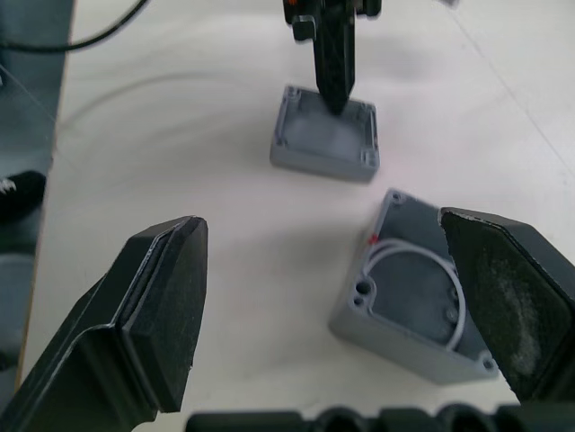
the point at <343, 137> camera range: 10 in
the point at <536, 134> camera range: 12 in
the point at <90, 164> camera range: 8 in
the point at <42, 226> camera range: 7 in
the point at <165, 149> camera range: 9 in
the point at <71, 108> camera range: 9 in
